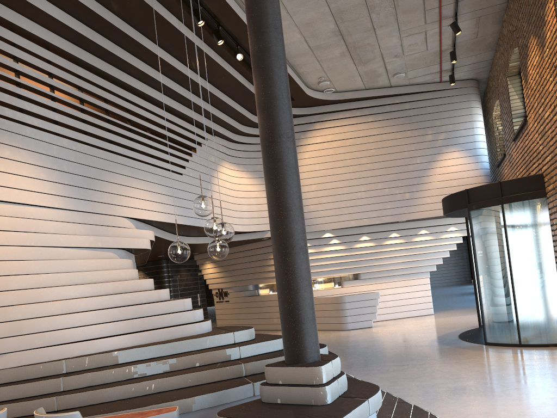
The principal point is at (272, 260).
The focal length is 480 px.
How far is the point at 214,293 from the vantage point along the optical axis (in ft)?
54.6

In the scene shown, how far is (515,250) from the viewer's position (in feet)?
26.0

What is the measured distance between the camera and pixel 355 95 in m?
12.3

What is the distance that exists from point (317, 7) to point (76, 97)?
431 centimetres

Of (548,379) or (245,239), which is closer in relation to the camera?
(548,379)

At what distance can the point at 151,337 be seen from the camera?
6.48 metres

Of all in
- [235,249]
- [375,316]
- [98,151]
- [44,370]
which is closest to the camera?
[44,370]

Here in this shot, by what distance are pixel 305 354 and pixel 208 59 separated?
641cm

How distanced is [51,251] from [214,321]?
10.9 m

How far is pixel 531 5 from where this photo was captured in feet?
23.4

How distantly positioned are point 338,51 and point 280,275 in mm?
6938

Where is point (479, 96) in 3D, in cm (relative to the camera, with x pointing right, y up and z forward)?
(541, 432, 1257)

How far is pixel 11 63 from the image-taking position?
6.20 m

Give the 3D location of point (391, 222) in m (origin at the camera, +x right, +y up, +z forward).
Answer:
(3.20, 1.02, 12.91)

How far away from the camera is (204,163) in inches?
434

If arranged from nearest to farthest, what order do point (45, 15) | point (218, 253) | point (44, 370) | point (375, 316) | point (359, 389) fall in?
point (218, 253), point (359, 389), point (44, 370), point (45, 15), point (375, 316)

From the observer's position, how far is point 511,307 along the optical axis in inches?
315

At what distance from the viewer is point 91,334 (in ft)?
20.1

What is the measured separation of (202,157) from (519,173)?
677 centimetres

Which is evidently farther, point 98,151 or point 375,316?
point 375,316

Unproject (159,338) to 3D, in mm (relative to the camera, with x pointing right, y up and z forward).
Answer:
(-1553, -1054, 6541)

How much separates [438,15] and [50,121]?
7136 mm

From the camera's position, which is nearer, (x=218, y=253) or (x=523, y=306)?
(x=218, y=253)
